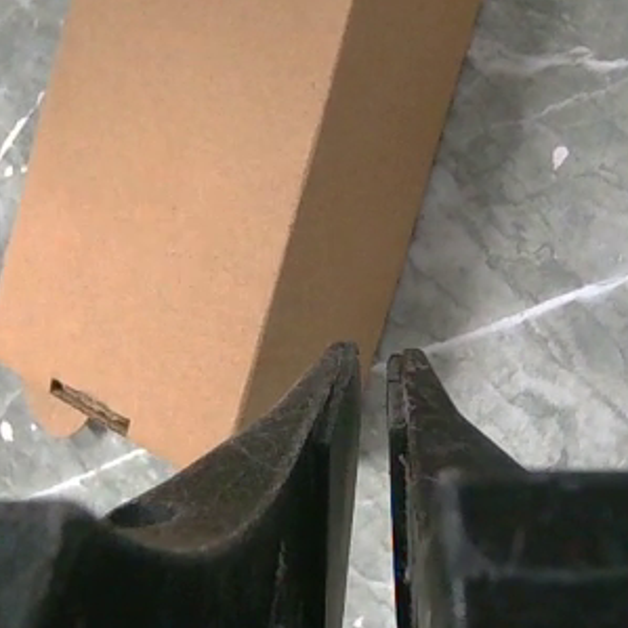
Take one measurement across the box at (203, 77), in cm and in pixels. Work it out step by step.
Physical span ≈ 10.3 cm
Endpoints: (62, 41), (438, 138)
Span in the image = √((438 - 62)² + (138 - 41)²) = 388 px
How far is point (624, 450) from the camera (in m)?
0.191
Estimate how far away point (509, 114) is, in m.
0.210
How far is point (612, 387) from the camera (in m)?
0.193
